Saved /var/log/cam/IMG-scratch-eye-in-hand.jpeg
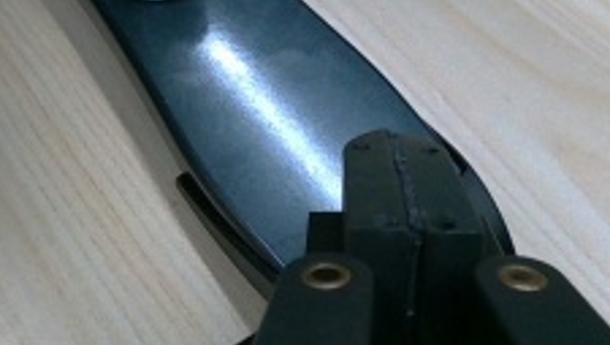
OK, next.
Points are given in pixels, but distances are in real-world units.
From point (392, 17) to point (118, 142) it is 8 cm.
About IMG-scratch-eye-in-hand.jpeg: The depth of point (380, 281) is 8 cm.
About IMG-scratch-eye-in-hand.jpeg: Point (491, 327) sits 7 cm from the camera.
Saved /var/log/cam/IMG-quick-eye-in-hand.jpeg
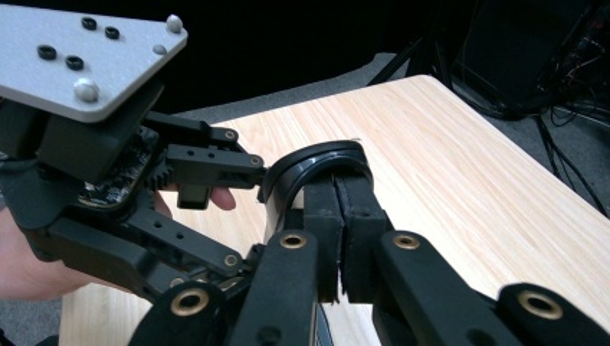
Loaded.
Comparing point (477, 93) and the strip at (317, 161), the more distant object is point (477, 93).
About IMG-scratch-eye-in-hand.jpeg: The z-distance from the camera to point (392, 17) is 16 cm.
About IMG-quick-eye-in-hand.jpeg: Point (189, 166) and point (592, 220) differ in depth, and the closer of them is point (189, 166).
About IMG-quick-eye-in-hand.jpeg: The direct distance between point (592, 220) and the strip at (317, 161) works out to 45 cm.
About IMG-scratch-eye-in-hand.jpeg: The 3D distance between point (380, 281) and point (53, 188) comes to 8 cm.
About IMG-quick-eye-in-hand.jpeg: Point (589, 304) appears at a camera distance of 31 cm.
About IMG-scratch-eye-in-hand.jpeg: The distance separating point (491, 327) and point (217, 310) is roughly 7 cm.
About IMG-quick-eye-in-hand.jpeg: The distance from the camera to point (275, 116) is 49 cm.
